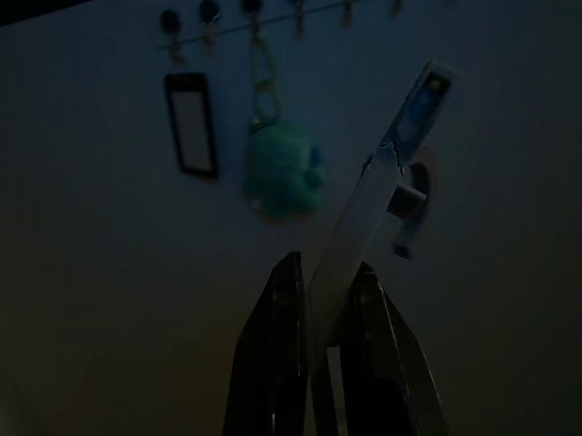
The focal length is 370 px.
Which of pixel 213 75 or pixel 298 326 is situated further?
pixel 213 75

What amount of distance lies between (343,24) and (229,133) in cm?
14.7

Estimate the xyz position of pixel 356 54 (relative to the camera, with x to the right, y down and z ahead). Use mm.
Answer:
(56, -141, 311)

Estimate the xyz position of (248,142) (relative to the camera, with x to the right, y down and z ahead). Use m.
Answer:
(-0.043, -0.077, 0.368)

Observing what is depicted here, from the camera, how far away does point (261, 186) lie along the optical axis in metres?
0.371

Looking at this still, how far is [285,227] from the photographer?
1.304ft

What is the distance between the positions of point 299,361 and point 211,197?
361 millimetres

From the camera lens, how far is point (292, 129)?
1.121 ft

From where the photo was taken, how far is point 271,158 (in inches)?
13.47

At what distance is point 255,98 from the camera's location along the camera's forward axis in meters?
0.349

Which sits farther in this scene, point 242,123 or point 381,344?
point 242,123

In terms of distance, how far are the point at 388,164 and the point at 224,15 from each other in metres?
0.302

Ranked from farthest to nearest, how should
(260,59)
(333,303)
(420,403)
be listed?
1. (260,59)
2. (333,303)
3. (420,403)

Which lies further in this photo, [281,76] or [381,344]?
[281,76]

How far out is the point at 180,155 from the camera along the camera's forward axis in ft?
1.319

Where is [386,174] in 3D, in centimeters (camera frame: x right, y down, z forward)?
(2.4, -1.1, 9.1)

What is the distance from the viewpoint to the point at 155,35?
354mm

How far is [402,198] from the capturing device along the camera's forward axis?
0.106 metres

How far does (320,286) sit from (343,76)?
27.7 centimetres

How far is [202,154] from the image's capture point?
15.42 inches

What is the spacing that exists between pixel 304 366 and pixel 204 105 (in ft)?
1.126

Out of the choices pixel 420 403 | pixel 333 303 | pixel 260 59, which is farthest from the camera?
pixel 260 59

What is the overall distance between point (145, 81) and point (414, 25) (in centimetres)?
26.7
